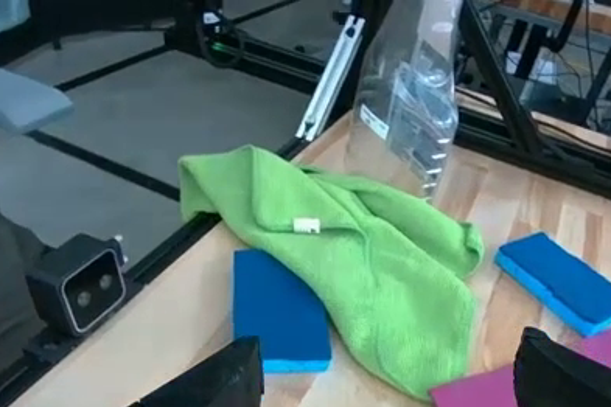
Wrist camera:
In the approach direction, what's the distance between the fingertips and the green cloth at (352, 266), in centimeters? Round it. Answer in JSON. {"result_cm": 27}
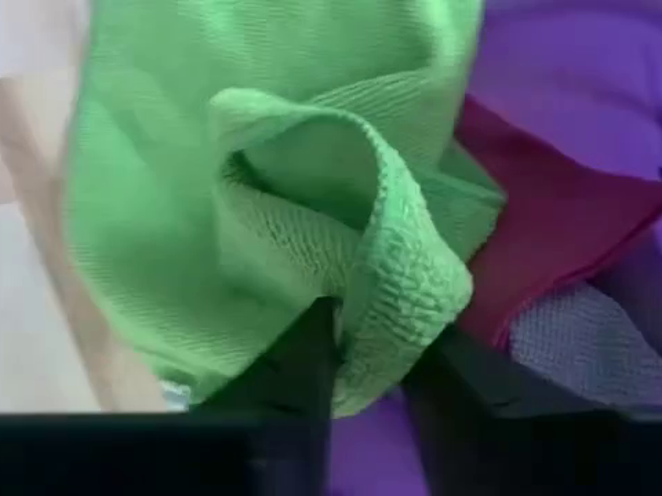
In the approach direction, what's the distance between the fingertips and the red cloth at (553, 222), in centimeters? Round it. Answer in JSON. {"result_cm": 4}
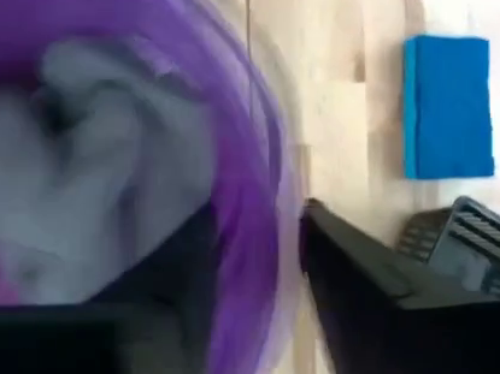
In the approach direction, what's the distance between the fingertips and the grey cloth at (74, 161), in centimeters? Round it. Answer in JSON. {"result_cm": 6}
